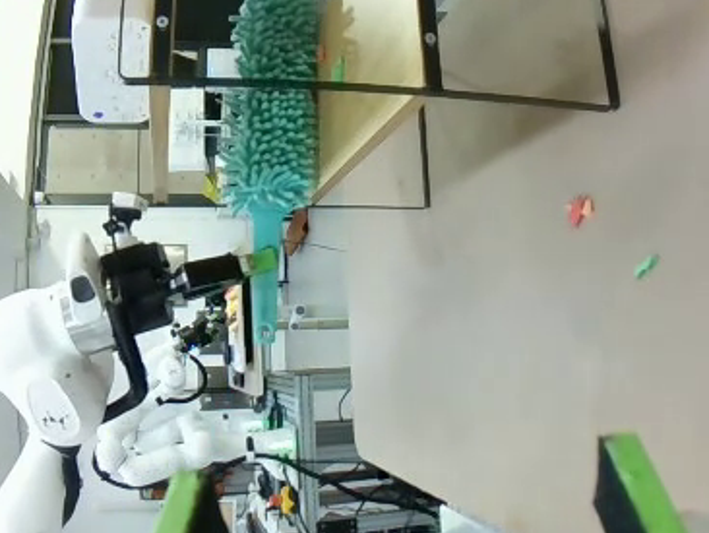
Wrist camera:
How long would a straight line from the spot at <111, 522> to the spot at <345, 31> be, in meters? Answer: Around 5.839 m, point to point.
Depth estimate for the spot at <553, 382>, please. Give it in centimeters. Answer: Depth: 60.7 cm.
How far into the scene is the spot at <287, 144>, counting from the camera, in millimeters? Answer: The spot at <287, 144> sits about 737 mm away.
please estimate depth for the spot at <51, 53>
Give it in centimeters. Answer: I'd estimate 532.1 cm.
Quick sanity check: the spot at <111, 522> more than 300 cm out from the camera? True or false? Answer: true
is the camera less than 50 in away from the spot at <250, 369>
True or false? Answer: false
